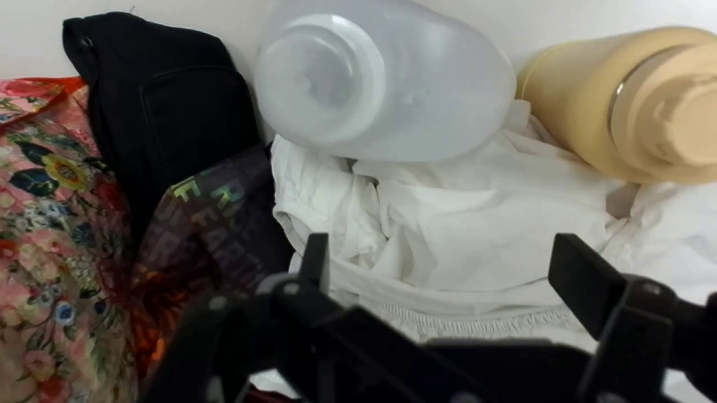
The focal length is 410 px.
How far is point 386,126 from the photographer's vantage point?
0.214 m

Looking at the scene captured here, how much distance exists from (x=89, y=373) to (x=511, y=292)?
1.131ft

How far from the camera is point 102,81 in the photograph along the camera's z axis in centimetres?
43.5

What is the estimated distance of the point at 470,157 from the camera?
0.284 meters

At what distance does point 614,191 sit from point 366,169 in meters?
0.173

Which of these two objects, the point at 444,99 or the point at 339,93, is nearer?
the point at 339,93

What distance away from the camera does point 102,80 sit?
1.428ft

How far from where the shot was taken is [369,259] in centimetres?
31.6

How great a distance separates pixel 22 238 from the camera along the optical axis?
1.095 ft

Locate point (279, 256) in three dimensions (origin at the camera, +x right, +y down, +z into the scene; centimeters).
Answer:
(-8.5, 5.5, 42.7)

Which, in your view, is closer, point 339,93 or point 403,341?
point 403,341

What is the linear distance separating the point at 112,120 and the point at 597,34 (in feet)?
1.592

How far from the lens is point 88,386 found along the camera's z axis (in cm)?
34.0

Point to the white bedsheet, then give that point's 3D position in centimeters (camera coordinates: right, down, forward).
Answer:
(475,240), at (7.6, 2.4, 27.1)

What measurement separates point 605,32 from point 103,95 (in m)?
0.503

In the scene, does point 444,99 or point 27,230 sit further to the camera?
point 27,230

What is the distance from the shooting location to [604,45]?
27.0 cm

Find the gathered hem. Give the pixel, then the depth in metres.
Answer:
(475, 323), 0.284 metres

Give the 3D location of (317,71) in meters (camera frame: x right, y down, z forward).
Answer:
(-0.019, -0.058, 0.178)
